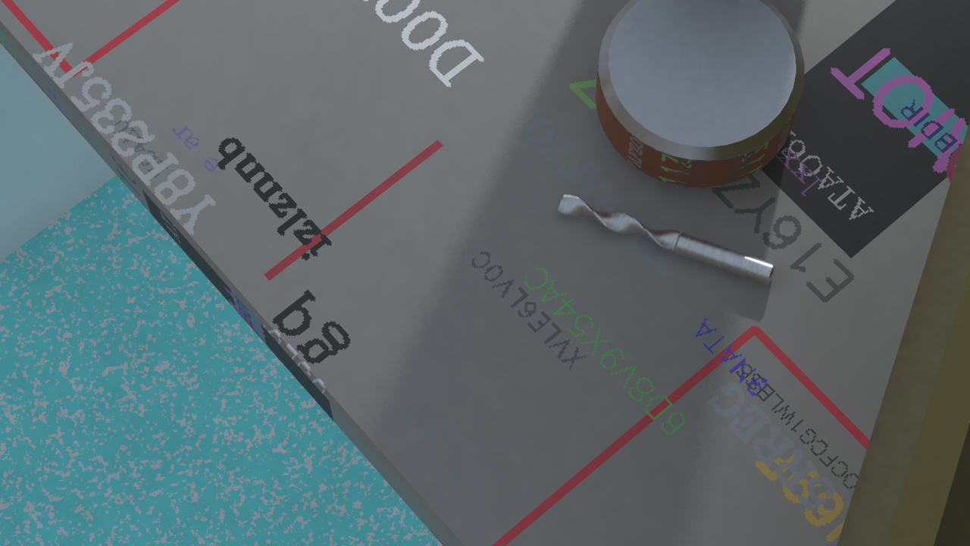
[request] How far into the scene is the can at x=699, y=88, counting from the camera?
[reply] around 86.5 centimeters
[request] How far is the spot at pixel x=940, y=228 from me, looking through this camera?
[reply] around 84.6 centimeters
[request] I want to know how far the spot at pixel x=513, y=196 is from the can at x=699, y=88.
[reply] around 8.9 centimeters
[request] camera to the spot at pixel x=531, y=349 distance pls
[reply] around 85.9 centimeters
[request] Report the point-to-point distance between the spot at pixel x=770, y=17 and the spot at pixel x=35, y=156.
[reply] around 89.3 centimeters
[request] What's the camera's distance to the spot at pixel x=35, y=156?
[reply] around 163.9 centimeters
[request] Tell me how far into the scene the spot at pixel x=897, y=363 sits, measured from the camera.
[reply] around 83.1 centimeters
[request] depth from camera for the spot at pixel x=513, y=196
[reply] around 88.6 centimeters
